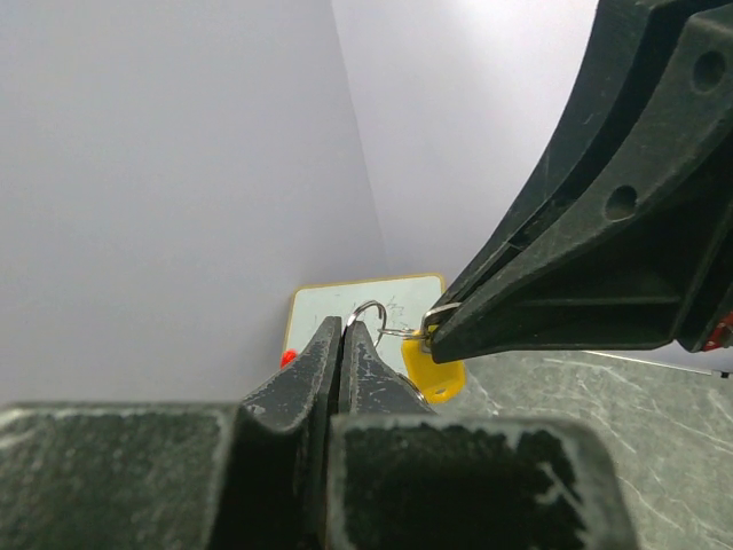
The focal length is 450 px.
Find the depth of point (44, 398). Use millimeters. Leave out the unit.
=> 588
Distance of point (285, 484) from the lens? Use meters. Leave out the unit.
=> 0.052
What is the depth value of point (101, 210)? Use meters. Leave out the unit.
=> 0.616
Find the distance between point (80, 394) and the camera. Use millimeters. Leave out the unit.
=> 621
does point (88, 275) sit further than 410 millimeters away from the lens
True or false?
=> True.
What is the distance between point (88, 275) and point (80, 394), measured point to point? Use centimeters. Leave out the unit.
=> 16.8
